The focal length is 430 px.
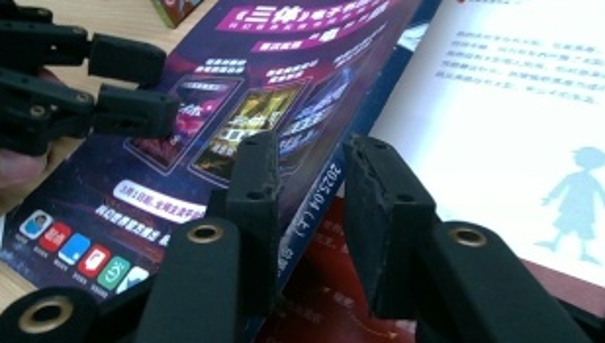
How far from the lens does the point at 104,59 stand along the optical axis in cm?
22.4

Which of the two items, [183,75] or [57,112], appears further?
[183,75]

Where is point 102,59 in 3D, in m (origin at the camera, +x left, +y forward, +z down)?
(0.109, 0.224, -0.061)

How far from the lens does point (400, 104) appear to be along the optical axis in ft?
0.522

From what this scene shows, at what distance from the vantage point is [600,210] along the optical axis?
0.121 m

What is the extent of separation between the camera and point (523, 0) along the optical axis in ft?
0.587

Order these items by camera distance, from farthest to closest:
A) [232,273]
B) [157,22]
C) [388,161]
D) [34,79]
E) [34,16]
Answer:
1. [157,22]
2. [34,16]
3. [34,79]
4. [388,161]
5. [232,273]

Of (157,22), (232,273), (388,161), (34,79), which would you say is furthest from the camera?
(157,22)

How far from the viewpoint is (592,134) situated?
13.5 centimetres

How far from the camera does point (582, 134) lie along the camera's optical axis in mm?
136

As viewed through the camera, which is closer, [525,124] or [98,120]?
[525,124]

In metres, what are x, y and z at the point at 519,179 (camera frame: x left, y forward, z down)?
(-0.065, 0.131, 0.002)

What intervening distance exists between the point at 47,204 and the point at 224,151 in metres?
0.096

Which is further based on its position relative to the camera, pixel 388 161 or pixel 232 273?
pixel 388 161

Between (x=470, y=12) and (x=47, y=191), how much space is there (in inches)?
8.66

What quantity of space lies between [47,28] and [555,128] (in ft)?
0.748

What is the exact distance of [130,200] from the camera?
0.641 feet

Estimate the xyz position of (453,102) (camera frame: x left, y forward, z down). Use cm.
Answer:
(-5.3, 15.4, -2.5)

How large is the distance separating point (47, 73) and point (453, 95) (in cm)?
20.2

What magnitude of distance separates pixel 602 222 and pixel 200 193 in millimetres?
142

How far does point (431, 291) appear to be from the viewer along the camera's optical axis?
72 mm

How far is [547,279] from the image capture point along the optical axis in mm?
113
